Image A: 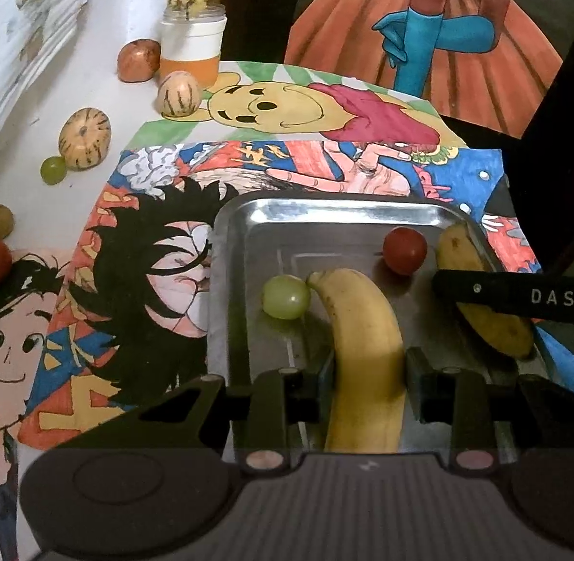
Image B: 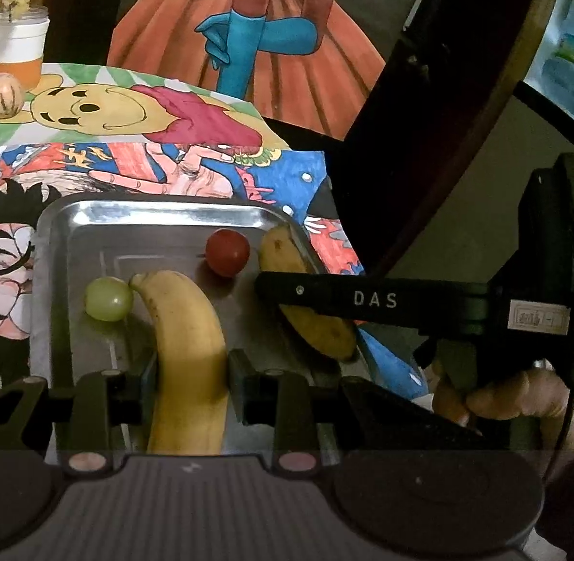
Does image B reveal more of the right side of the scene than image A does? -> yes
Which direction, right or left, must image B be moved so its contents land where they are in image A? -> right
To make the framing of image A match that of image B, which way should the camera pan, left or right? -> right
